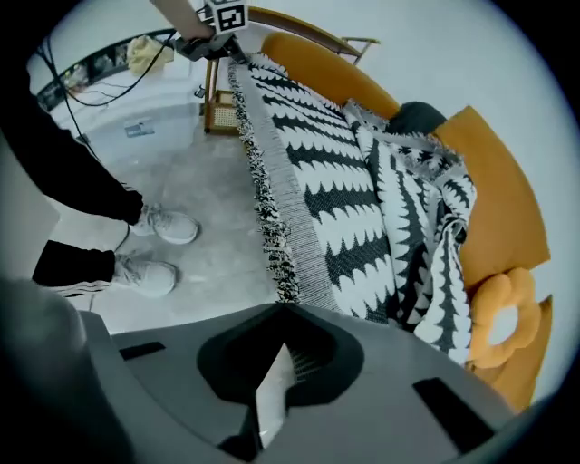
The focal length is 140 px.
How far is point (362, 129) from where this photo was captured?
0.249 m

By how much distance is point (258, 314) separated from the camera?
82mm

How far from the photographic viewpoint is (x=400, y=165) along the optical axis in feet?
0.897

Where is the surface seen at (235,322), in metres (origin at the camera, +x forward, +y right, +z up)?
(0.069, -0.031, -0.051)

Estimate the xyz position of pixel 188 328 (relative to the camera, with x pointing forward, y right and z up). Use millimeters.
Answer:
(54, -53, -50)

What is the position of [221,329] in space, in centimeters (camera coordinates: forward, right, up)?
(5.9, -3.5, -5.0)

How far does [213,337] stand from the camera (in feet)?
0.169

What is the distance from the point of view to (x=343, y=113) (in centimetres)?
30.7

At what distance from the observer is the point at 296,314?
0.088 m

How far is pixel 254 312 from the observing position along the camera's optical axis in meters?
0.084

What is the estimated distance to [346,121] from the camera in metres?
0.286

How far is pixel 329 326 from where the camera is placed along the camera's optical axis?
0.067 metres
